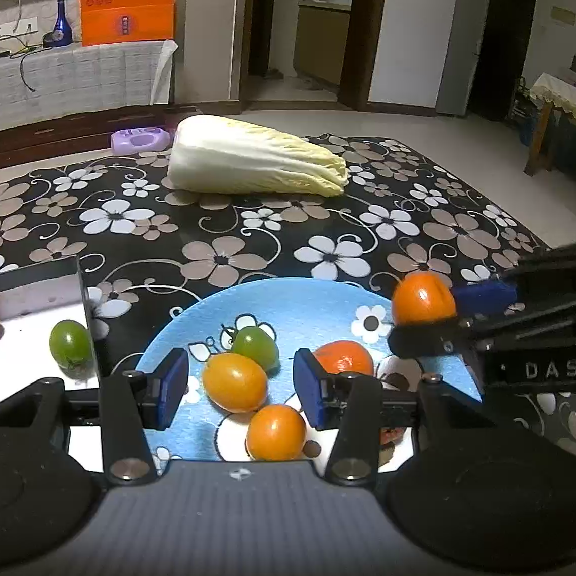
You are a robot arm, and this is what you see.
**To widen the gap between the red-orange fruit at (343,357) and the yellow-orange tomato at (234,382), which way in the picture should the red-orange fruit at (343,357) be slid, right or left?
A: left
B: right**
B

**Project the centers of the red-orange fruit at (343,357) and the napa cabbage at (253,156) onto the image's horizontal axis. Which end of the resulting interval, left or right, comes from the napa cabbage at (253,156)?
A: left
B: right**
A

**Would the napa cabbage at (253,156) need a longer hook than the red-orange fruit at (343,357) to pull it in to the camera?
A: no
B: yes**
B

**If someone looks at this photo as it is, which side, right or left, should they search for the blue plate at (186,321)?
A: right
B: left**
B

